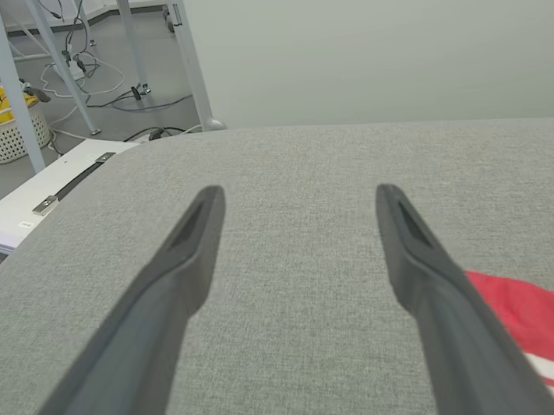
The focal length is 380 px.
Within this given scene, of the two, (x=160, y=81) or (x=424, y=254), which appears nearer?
(x=424, y=254)

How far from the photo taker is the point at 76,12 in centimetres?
230.4

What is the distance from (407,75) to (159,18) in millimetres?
2599

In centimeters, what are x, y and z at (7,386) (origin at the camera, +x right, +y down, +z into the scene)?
(-16.3, 10.8, 23.6)

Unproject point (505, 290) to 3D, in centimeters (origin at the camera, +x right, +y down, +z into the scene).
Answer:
(12.6, 4.5, 20.8)

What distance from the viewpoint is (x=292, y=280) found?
0.831 feet

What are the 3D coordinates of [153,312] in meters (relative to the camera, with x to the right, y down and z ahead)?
(-0.022, 0.019, 0.070)

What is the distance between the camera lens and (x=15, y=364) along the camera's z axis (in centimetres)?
24.7

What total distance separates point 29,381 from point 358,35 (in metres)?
0.564

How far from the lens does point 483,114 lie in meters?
0.597

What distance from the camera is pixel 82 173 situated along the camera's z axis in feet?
2.631

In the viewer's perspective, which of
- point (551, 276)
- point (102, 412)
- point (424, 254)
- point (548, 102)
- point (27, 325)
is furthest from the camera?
point (548, 102)

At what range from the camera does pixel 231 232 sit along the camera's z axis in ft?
0.977

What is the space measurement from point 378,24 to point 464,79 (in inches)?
6.44

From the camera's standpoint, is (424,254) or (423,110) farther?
(423,110)

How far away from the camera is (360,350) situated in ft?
0.696

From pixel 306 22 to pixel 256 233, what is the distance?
41.6 cm

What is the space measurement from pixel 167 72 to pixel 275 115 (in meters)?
1.263

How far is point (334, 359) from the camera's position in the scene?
211 millimetres

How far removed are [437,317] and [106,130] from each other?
1505 millimetres

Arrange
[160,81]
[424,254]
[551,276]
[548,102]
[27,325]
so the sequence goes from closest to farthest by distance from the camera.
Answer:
[424,254]
[551,276]
[27,325]
[548,102]
[160,81]

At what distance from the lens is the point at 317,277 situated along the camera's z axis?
252 mm

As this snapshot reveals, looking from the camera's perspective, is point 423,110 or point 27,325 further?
point 423,110
